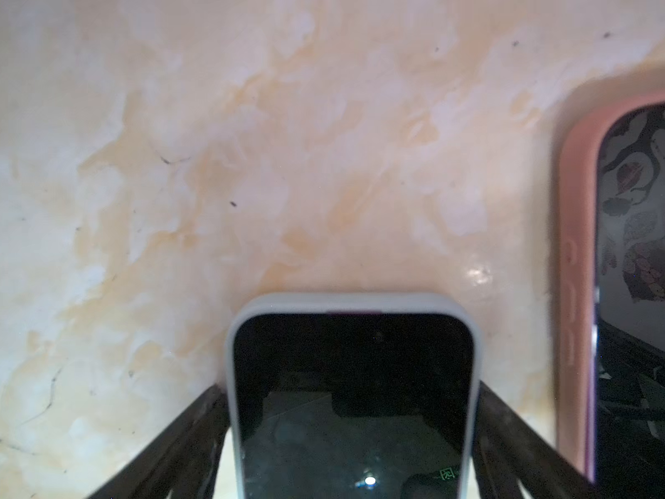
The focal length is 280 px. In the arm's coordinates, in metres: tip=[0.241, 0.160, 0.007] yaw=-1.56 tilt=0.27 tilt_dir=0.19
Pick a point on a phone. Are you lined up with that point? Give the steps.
Phone: pixel (352, 373)
Going straight down, the gripper lands at: (339, 396)
Gap right in the picture ≈ 0.005 m
Gap up in the picture ≈ 0.016 m
Picture right, in the arm's axes = (cos(yaw), sin(yaw)) = (cos(-1.56), sin(-1.56)) = (0.011, -1.000)
Picture up, in the arm's axes = (-sin(yaw), cos(yaw)) = (1.000, 0.011)
Move = gap right * picture right + gap up * picture up = 0.005 * (0.011, -1.000) + 0.016 * (1.000, 0.011) = (0.016, -0.005) m
Target = tip + move = (0.241, 0.160) + (0.016, -0.005) = (0.257, 0.155) m
Length of the move = sqrt(0.016^2 + (-0.005)^2) = 0.017 m
Lined up (within 0.02 m)? 0.017 < 0.02, so yes
